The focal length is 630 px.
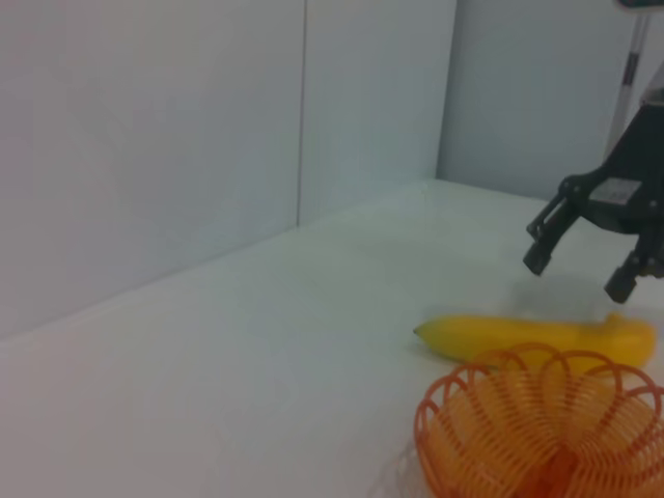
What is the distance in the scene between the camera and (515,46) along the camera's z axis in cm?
92.0

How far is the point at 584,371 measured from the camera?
400 millimetres

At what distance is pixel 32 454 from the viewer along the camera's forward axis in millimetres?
356

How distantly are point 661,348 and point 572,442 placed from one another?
0.201 metres

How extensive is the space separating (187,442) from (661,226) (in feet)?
1.168

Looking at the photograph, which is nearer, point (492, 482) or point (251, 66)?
point (492, 482)

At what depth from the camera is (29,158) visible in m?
0.453

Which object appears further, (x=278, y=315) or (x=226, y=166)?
(x=226, y=166)

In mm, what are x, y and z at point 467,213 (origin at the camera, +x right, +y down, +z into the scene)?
(191, -52, 849)

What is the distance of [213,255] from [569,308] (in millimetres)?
345

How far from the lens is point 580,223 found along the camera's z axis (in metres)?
0.830

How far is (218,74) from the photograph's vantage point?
0.579 meters

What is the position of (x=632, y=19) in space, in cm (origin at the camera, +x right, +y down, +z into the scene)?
(39.9, -30.3, 82.8)

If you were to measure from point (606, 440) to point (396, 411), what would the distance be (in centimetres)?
12.4

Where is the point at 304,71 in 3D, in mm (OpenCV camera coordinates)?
(-22, -194, 680)

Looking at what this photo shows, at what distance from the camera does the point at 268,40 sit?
0.621m

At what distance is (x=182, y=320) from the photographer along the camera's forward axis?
51.7 cm

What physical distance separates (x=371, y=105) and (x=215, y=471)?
0.573 meters

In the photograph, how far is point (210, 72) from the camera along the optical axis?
0.570m

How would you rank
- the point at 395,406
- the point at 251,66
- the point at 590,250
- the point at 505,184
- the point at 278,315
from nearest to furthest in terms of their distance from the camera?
1. the point at 395,406
2. the point at 278,315
3. the point at 251,66
4. the point at 590,250
5. the point at 505,184

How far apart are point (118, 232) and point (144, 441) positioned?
0.220 metres

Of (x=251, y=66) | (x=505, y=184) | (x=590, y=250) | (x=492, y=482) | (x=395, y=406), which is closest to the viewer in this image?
(x=492, y=482)

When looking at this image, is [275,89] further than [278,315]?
Yes
